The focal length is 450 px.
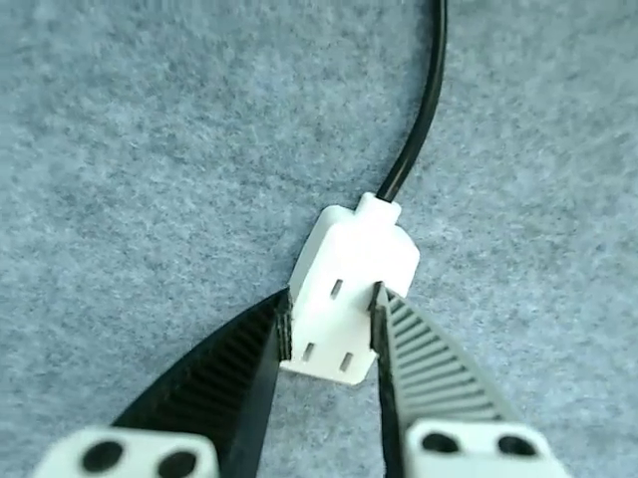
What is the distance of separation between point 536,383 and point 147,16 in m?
0.163

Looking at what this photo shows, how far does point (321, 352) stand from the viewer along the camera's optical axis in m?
0.133

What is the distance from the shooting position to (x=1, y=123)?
0.385 feet

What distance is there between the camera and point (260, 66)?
110mm

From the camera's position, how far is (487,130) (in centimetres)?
11.6

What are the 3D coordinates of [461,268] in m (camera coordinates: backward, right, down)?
(-0.135, 0.042, 0.009)

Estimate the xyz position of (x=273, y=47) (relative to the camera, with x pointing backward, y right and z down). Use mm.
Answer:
(-108, -11, -46)

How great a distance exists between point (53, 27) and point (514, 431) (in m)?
0.130

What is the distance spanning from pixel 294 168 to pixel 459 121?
1.75 inches

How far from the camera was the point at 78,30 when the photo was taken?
0.350ft

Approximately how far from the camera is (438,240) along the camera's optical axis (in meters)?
0.131

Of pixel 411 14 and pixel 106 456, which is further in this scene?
pixel 411 14

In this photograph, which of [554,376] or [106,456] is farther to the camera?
[554,376]

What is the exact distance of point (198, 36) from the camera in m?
0.107

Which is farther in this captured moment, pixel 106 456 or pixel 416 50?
pixel 416 50

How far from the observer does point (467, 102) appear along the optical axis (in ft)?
0.369
